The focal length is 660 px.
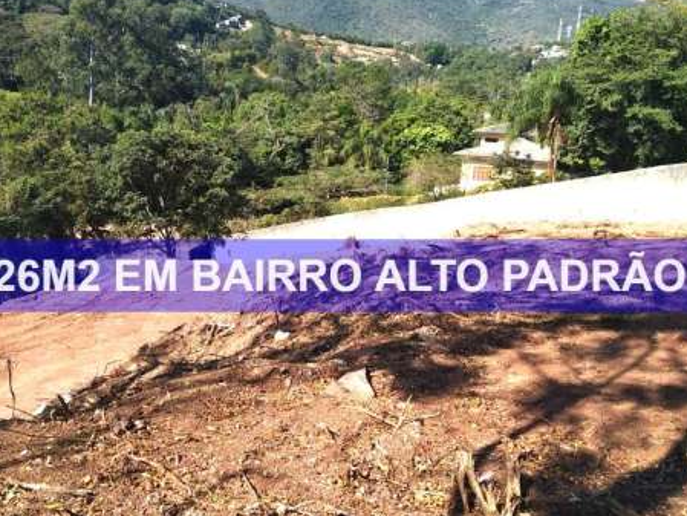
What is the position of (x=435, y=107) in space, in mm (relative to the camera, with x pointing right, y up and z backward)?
(5339, 8755, -38989)

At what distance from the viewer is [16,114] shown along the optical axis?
78.9 ft

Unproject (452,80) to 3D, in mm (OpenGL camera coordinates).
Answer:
(10456, 17143, -64629)

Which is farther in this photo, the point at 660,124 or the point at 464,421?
the point at 660,124

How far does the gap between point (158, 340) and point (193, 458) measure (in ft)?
14.0

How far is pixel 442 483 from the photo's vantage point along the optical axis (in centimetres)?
327

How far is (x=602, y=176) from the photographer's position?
1130 cm

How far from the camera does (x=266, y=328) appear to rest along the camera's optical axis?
20.2ft

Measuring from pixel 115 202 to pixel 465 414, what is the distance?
12453mm

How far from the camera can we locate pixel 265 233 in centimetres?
1478

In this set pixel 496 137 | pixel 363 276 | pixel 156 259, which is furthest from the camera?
pixel 496 137

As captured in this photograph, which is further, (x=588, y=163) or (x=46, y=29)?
(x=46, y=29)

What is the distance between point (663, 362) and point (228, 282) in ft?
22.3

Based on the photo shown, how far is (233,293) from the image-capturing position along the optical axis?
9010mm

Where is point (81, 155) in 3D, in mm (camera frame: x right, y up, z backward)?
(-7740, 3028, -19207)

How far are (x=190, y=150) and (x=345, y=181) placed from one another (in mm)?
15796

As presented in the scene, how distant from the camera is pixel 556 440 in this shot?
3.71 metres

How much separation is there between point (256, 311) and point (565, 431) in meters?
3.74

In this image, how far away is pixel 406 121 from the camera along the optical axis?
3649 cm

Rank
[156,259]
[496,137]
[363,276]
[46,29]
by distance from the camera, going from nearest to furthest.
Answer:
1. [363,276]
2. [156,259]
3. [496,137]
4. [46,29]

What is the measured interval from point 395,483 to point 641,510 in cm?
119

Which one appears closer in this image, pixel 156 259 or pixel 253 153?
pixel 156 259

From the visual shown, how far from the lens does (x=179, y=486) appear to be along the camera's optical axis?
3.04 metres
